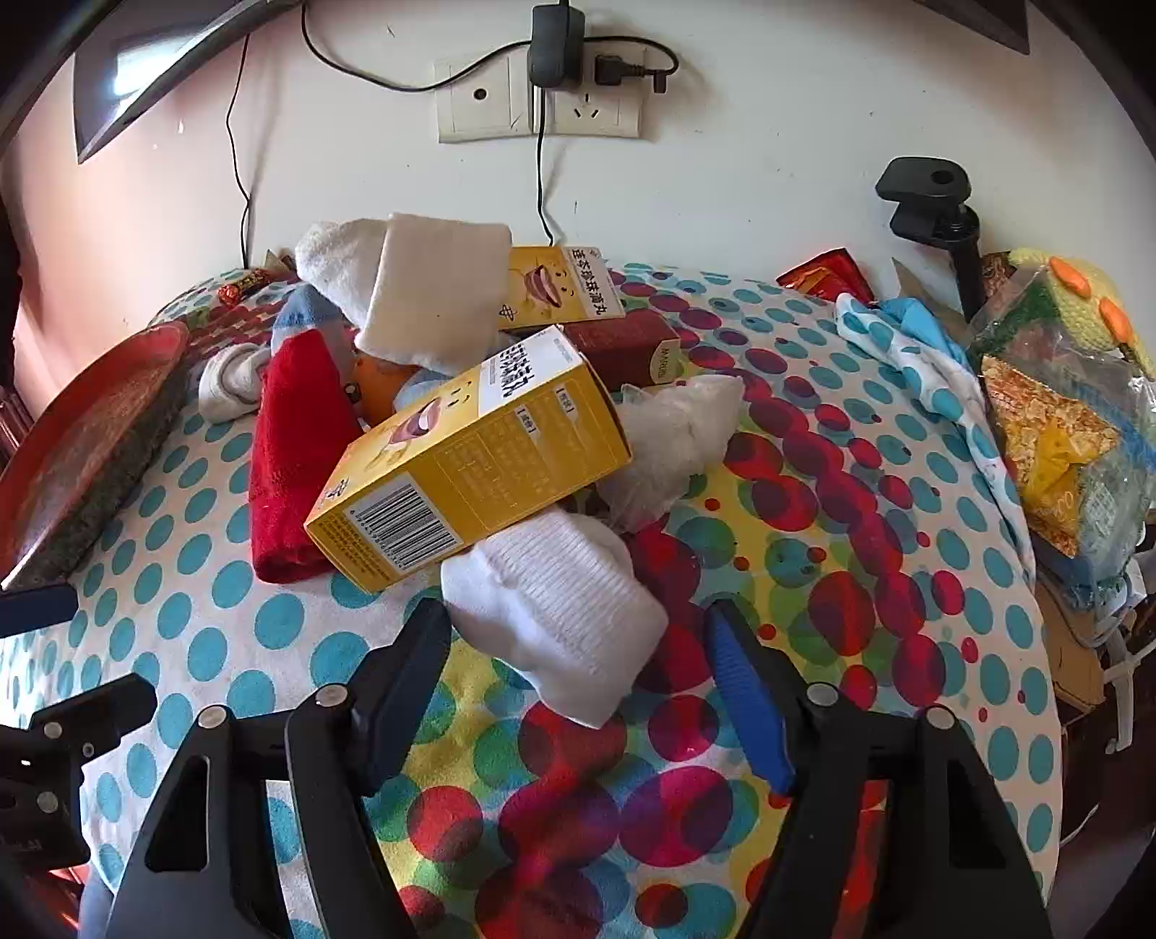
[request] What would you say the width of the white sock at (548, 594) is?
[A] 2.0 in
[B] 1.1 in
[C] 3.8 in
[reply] A
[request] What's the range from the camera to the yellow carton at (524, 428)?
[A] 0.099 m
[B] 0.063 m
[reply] A
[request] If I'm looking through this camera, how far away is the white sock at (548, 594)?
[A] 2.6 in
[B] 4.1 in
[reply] B
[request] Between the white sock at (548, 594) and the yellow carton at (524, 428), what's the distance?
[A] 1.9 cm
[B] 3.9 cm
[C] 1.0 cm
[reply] B
